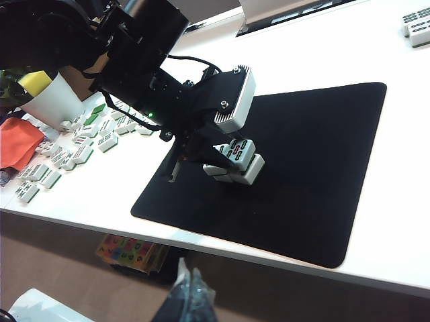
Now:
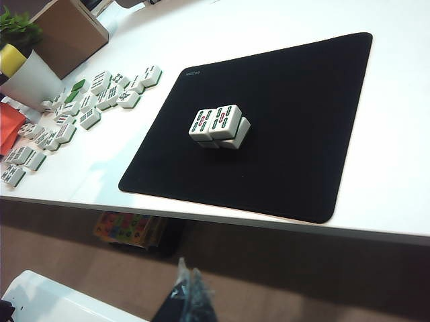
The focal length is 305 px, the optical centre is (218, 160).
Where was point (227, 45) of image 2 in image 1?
hidden
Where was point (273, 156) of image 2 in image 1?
[286, 196]
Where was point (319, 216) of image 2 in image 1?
[329, 261]
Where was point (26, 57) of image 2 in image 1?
[52, 79]
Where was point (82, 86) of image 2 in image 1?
[102, 109]
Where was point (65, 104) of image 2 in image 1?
[84, 126]
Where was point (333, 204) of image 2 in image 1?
[344, 251]
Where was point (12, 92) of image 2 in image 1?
[34, 111]
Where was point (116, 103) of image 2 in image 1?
[134, 129]
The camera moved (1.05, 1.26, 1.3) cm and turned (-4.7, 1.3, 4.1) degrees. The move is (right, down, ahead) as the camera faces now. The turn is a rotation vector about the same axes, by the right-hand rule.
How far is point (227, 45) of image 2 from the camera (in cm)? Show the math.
In image 1: hidden, so can't triangulate
Estimated depth ~ 61.0 cm
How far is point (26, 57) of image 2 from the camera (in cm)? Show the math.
In image 1: (52, 79)
Lens distortion: small
Corrected for the turn = (52, 79) rotated by (4.7, -1.3, -4.1) degrees = (32, 63)
Parallax in x = 32 - 26 = 6 px, too small to triangulate
Estimated depth ~ 90.5 cm
